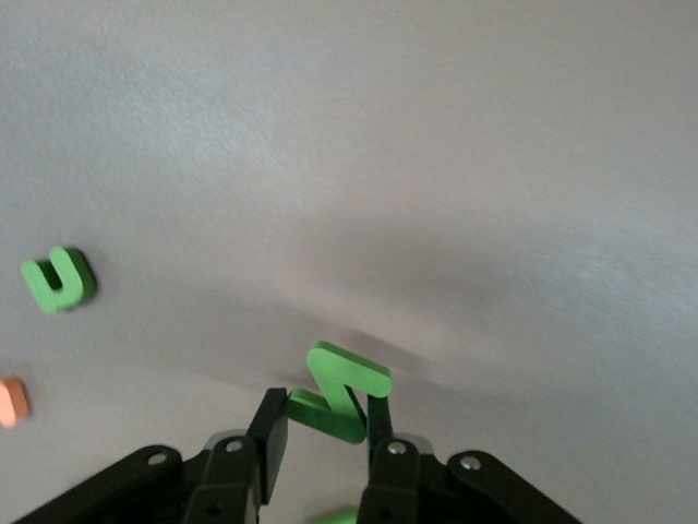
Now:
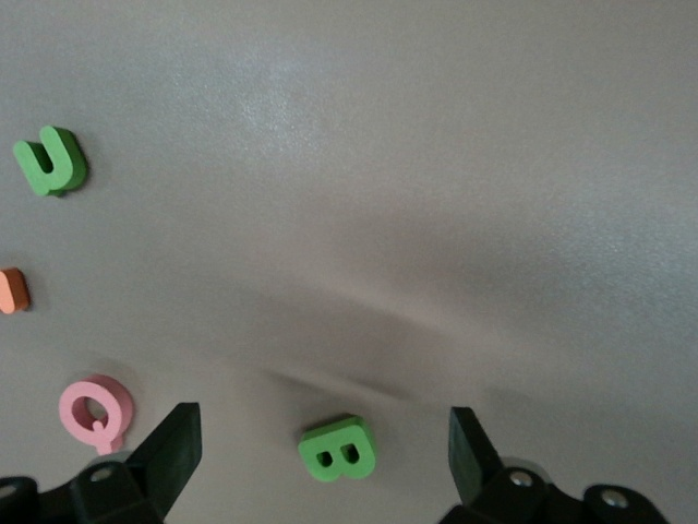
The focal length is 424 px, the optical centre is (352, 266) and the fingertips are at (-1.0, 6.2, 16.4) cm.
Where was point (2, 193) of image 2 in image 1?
[4, 306]
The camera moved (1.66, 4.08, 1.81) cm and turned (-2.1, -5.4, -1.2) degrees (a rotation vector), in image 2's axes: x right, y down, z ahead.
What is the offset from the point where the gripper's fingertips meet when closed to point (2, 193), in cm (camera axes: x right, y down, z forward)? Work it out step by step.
In image 1: (4, 306)
Lens distortion: small
With the camera's turn undone = (4, 306) rotated by (2.1, 5.4, 1.2) degrees = (66, 282)
Disparity in y = 282 − 193 = 89 px
Pixels from centre = 282 − 266 = 16 px
Depth = (focal length × move down − pixels from centre × move ahead) ÷ disparity = (424 × 4.08 − 16 × 1.81) ÷ 89 = (1729.92 − 28.96) ÷ 89 = 1700.96 ÷ 89 = 19.1 cm
Right of the camera = (x − centre x) × depth ÷ focal length = (2 − 352) × 19.1 ÷ 424 = -15.8 cm
Down from the camera = (y − centre y) × depth ÷ focal length = (193 − 266) × 19.1 ÷ 424 = -3.3 cm
Offset = (right, down, depth) − fingertips = (-15.8, -3.3, 19.1) − (-1.0, 6.2, 16.4) = (-14.8, -9.5, 2.7) cm
If I closed now, would that point be between the fingertips? no
